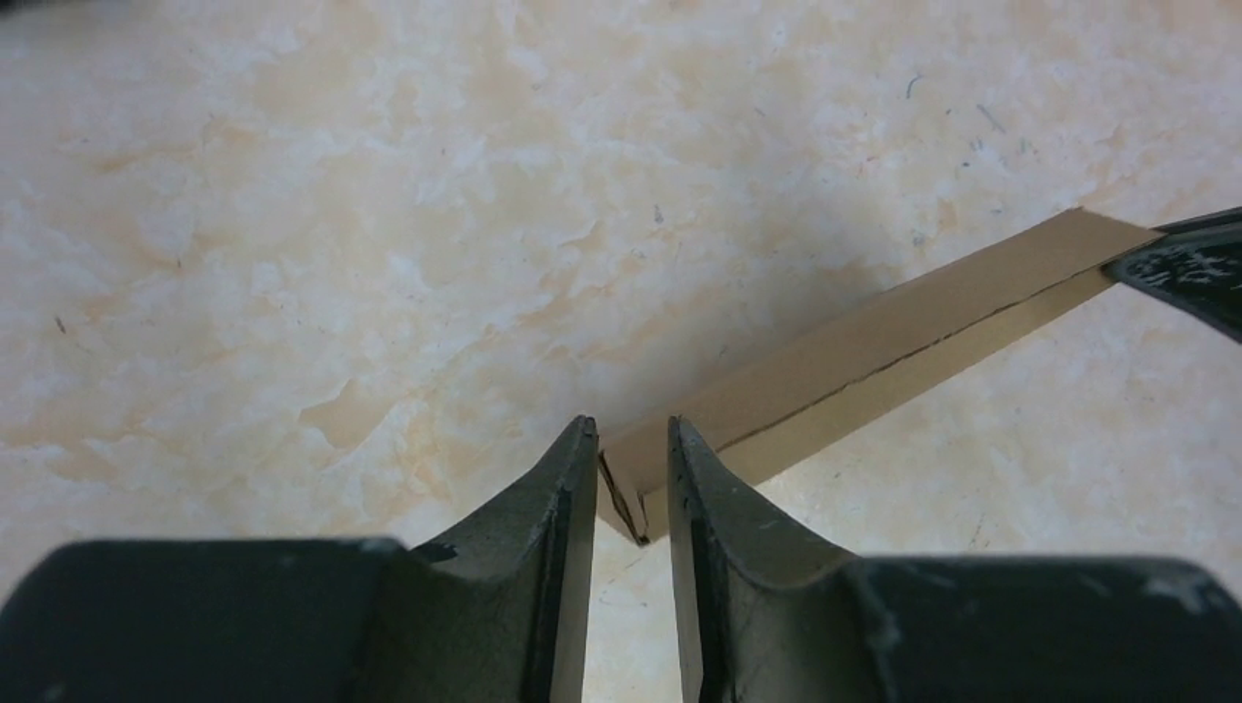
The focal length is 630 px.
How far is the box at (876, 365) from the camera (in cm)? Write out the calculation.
True size ≈ 3.6 cm
Edges: (848, 313), (897, 404)
Size in pixels = sqrt((897 - 848)^2 + (404 - 313)^2) = 103 px
Distance = focal length * true size / size in pixels = 630 * 3.6 / 103 = 22.0 cm
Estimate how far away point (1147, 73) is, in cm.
41.8
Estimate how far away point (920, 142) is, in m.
0.379
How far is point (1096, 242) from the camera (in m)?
0.220
